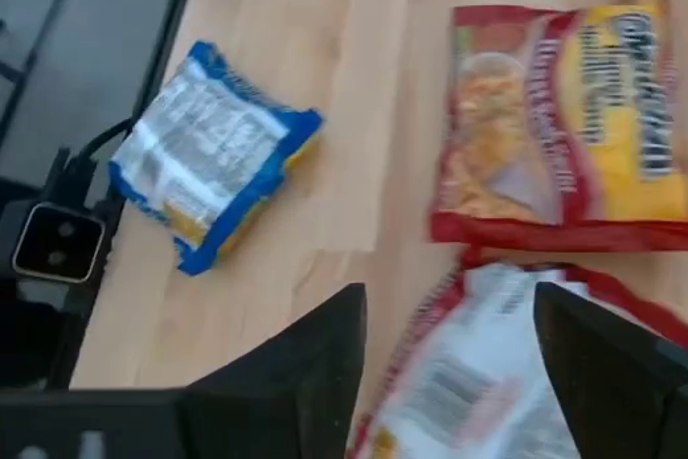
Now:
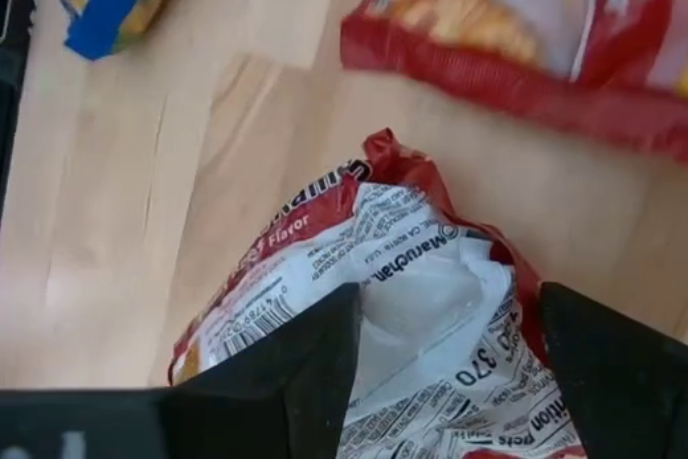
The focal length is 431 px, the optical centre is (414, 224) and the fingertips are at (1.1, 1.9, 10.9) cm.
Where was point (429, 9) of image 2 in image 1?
[470, 206]
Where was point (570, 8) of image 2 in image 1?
[546, 194]
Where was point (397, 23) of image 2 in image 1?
[456, 213]
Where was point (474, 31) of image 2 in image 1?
[499, 212]
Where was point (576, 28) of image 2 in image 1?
[552, 202]
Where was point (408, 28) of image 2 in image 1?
[462, 215]
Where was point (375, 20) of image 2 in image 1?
[443, 213]
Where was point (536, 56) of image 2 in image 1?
[535, 217]
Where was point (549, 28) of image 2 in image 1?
[537, 205]
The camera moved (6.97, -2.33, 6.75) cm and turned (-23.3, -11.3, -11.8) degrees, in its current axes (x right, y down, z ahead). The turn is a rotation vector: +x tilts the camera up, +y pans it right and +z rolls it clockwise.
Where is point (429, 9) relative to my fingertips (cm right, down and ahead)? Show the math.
Match in image 1: (470, 206)
Lens distortion: small
Without the rotation = (470, 206) rotated by (23.3, 11.3, 11.8) degrees = (594, 36)
Parallax in x = 594 - 429 = 165 px
Pixels from centre = 594 - 414 = 180 px
Depth = (focal length * move right - pixels from centre * move ahead) / parallax = (431 * 6.97 - 180 * 6.75) / 165 = (3004.07 - 1215) / 165 = 1789.07 / 165 = 10.8 cm
Right of the camera = (x - centre x) * depth / focal length = (429 - 414) * 10.8 / 431 = 0.4 cm
Down from the camera = (y - centre y) * depth / focal length = (9 - 224) * 10.8 / 431 = -5.4 cm
Offset = (right, down, depth) - fingertips = (0.4, -5.4, 10.8) - (1.1, 1.9, 10.9) = (-0.7, -7.3, -0.1) cm
Is that point where the fingertips would close? no
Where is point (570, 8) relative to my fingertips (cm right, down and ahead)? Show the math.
Match in image 1: (546, 194)
Lens distortion: small
Without the rotation = (546, 194) rotated by (23.3, 11.3, 11.8) degrees = (693, 36)
Parallax in x = 693 - 570 = 123 px
Pixels from centre = 693 - 414 = 279 px
Depth = (focal length * move right - pixels from centre * move ahead) / parallax = (431 * 6.97 - 279 * 6.75) / 123 = (3004.07 - 1883.25) / 123 = 1120.82 / 123 = 9.1 cm
Right of the camera = (x - centre x) * depth / focal length = (570 - 414) * 9.1 / 431 = 3.3 cm
Down from the camera = (y - centre y) * depth / focal length = (8 - 224) * 9.1 / 431 = -4.6 cm
Offset = (right, down, depth) - fingertips = (3.3, -4.6, 9.1) - (1.1, 1.9, 10.9) = (2.2, -6.5, -1.8) cm
Is that point where the fingertips would close? no
